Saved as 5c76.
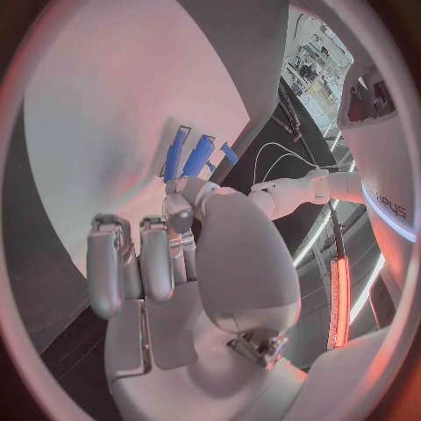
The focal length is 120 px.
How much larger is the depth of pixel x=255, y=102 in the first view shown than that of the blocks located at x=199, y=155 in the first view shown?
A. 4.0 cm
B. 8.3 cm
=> B. 8.3 cm
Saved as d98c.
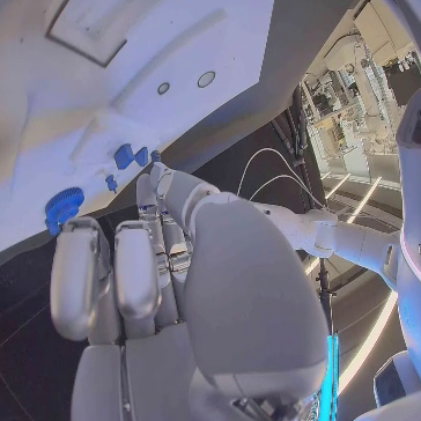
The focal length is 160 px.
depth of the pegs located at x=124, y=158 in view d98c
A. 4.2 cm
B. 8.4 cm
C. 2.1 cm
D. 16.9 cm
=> D. 16.9 cm
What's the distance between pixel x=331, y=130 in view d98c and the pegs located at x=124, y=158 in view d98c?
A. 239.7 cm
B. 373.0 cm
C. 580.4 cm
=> B. 373.0 cm
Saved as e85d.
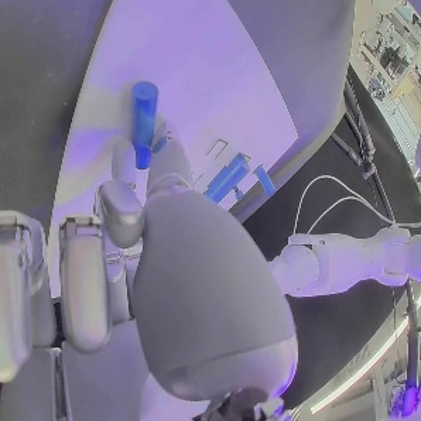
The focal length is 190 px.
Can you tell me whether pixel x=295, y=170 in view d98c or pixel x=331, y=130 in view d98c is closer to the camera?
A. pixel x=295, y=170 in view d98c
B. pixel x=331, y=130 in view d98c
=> A. pixel x=295, y=170 in view d98c
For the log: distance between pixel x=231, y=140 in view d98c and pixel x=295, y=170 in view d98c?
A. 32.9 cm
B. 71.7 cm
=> A. 32.9 cm
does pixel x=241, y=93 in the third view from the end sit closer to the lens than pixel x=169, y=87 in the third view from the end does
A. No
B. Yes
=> A. No
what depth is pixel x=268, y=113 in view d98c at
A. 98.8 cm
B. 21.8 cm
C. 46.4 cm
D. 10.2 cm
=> C. 46.4 cm
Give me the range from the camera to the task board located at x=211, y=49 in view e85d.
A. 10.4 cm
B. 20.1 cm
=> A. 10.4 cm
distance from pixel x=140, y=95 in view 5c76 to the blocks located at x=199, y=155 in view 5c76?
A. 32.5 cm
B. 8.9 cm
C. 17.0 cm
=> B. 8.9 cm
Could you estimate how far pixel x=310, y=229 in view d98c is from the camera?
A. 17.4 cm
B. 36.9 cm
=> B. 36.9 cm
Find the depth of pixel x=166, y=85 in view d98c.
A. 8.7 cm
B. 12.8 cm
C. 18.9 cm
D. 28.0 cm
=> B. 12.8 cm
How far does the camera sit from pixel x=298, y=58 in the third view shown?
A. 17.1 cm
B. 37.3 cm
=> A. 17.1 cm
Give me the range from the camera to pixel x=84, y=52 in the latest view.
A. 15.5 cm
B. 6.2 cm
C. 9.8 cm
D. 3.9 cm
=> B. 6.2 cm
